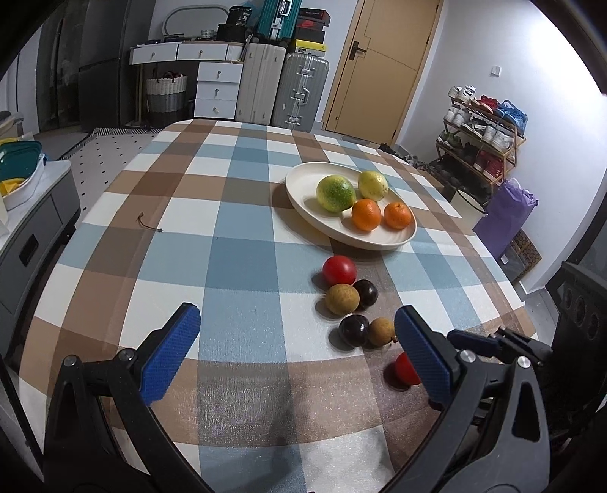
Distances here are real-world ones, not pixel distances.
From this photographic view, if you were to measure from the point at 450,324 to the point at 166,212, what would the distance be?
35.6 centimetres

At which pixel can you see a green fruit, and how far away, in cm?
(336, 193), 28.2 cm

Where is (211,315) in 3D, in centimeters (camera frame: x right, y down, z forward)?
(-6.7, 6.2, 16.9)

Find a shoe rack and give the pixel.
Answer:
(482,140)

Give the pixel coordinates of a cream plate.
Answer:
(304,207)

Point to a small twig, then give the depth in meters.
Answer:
(159, 230), 0.217 meters

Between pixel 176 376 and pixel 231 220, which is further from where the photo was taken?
pixel 231 220

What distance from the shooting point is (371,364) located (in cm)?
16.6

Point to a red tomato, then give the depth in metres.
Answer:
(340, 270), 0.207 metres

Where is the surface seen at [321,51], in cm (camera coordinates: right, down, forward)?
(20.4, -152.8, 146.5)

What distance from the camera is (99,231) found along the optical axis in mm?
190

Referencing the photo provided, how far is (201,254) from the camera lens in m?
0.21

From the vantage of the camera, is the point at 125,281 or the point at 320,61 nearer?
the point at 125,281

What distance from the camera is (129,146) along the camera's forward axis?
1243 millimetres

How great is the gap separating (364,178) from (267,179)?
15.1 centimetres

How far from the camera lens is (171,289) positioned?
0.572ft

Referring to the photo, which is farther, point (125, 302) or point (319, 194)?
point (319, 194)

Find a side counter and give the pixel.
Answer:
(34, 197)

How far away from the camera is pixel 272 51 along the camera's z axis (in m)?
1.33

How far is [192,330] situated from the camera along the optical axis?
0.327ft

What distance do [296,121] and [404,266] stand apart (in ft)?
5.85

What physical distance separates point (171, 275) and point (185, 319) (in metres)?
0.11

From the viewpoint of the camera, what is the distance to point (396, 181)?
493 millimetres
